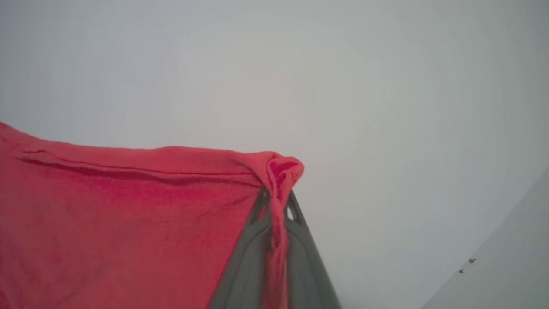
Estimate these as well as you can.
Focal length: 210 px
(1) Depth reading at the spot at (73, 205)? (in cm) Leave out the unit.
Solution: 18
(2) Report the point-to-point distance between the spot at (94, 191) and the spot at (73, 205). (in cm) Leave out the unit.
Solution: 2
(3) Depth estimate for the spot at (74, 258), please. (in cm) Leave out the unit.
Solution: 18
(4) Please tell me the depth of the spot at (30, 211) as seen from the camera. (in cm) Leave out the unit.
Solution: 18
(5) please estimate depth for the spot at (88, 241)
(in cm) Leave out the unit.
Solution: 18
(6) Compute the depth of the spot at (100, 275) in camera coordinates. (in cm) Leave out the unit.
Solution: 18
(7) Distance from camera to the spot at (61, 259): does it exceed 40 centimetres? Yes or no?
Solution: No.
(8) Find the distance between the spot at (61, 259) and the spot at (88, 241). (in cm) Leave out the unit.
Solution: 3
